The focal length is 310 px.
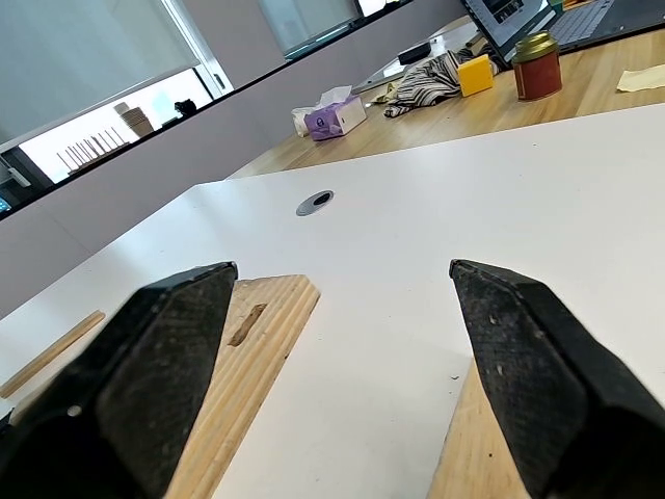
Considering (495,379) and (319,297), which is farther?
(319,297)

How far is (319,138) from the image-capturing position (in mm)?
771

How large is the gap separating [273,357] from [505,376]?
17.1cm

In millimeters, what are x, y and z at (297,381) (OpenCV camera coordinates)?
(-25, 75, 197)

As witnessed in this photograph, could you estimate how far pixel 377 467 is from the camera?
0.447 ft

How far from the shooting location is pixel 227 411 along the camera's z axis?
0.19m

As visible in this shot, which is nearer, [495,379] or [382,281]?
[495,379]

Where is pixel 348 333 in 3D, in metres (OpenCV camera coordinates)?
(0.007, 0.048, 0.209)

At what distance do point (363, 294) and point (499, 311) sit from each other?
162 mm

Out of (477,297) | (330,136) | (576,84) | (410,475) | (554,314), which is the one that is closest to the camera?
(554,314)

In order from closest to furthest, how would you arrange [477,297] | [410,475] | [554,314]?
[554,314]
[477,297]
[410,475]

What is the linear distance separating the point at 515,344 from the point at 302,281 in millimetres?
194

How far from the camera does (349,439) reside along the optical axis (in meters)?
0.15

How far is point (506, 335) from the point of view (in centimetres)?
6.9

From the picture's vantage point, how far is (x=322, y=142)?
0.76 metres

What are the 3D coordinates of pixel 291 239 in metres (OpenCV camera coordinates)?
(-0.054, -0.024, 0.364)

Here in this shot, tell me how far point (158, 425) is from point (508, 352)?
7.4cm

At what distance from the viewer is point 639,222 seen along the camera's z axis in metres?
0.17

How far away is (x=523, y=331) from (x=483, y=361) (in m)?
0.02

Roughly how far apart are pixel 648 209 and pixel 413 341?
0.504 ft

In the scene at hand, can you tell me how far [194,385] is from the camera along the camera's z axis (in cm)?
7.5

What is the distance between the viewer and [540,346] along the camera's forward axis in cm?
5.8
